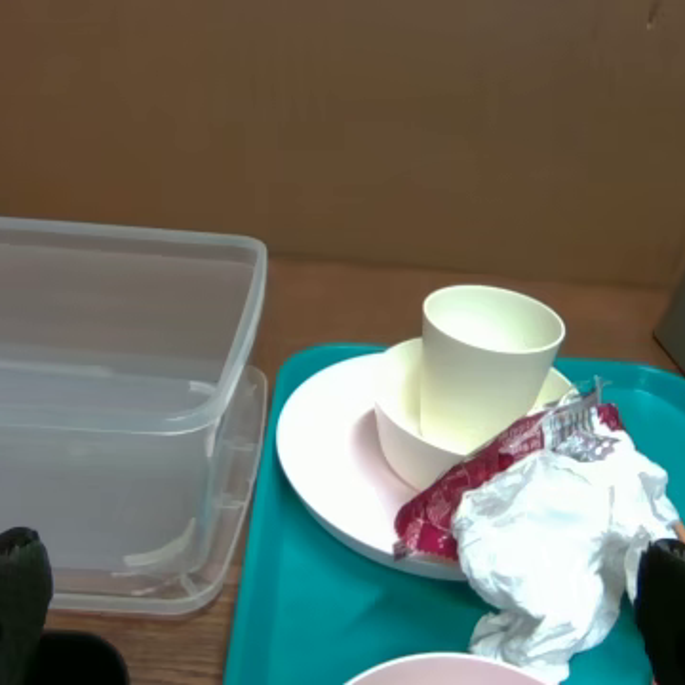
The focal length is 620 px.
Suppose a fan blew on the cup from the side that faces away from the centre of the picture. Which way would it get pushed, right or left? left
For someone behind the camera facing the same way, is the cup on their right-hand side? yes
